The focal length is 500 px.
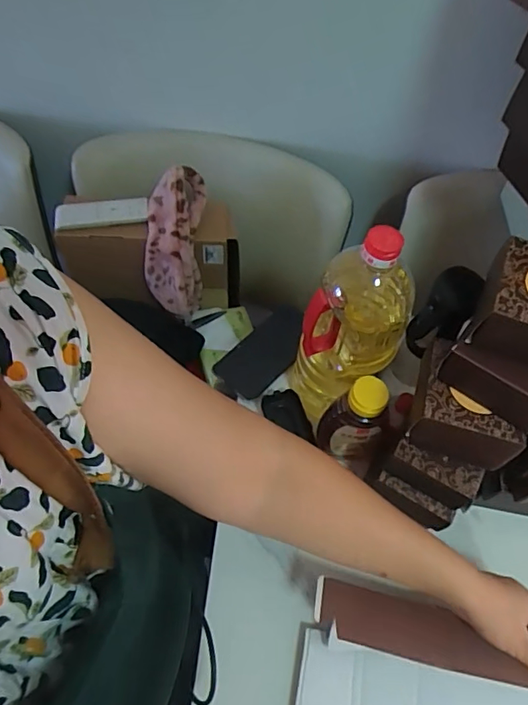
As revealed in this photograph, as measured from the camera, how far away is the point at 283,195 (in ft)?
2.665

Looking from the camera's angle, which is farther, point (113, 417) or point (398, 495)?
point (398, 495)

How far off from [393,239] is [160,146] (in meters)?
0.510

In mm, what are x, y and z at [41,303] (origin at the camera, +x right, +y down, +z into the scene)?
(-116, -26, 260)

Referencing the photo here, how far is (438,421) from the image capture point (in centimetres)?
42.6

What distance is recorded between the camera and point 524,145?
619 millimetres

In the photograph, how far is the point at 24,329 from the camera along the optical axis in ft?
0.816

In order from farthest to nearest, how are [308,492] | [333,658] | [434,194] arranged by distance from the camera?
[434,194] > [333,658] > [308,492]

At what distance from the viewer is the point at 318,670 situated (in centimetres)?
50.8

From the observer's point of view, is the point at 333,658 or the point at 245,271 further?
the point at 245,271

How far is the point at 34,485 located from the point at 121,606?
79 millimetres

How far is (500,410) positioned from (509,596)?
0.605 ft

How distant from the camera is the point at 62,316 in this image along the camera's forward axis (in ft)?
0.877

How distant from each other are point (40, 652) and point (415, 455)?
359mm

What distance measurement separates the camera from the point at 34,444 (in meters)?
0.254

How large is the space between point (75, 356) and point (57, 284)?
41 millimetres

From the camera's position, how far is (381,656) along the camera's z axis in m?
0.499

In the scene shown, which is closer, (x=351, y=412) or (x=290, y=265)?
(x=351, y=412)

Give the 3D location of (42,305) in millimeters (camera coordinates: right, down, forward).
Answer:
(-115, -24, 260)

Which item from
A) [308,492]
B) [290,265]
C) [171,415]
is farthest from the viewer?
[290,265]

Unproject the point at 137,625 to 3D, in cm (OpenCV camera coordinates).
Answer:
(-10.0, 21.5, 39.3)

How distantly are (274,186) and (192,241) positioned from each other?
0.178 meters

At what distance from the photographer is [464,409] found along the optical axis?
0.430 meters
